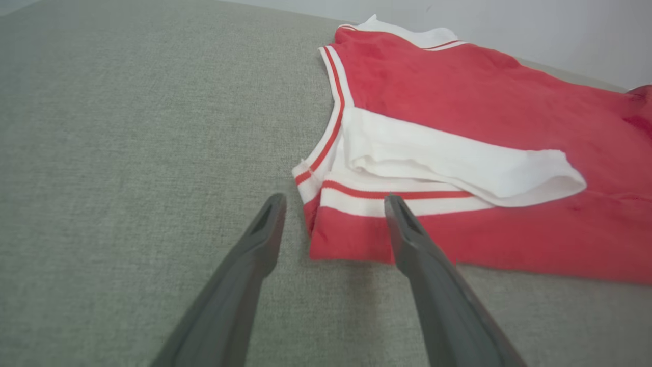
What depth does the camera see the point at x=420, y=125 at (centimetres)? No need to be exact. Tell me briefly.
Seen from the camera, the point at x=420, y=125 lies at a depth of 16 cm.

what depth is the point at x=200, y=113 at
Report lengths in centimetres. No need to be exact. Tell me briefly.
From the viewpoint of this photo, the point at x=200, y=113 is 16 cm away.

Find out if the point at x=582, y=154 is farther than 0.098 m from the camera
Yes.

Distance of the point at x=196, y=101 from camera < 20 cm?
Yes.

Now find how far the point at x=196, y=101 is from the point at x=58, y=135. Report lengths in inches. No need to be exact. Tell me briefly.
The point at x=196, y=101 lies at a distance from the point at x=58, y=135 of about 3 in.

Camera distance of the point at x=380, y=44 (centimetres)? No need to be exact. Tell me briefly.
In camera coordinates, the point at x=380, y=44 has a depth of 24 cm.

